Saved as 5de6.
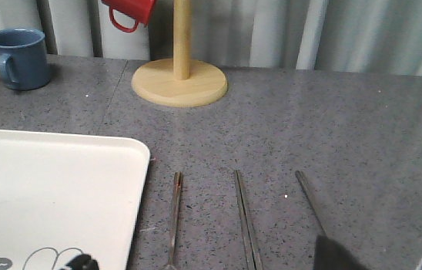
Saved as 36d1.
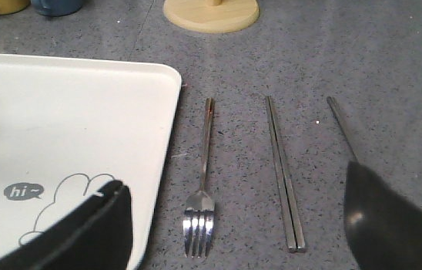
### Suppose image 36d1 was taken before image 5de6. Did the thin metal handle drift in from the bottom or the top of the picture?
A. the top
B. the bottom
A

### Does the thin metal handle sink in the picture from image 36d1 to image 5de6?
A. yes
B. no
A

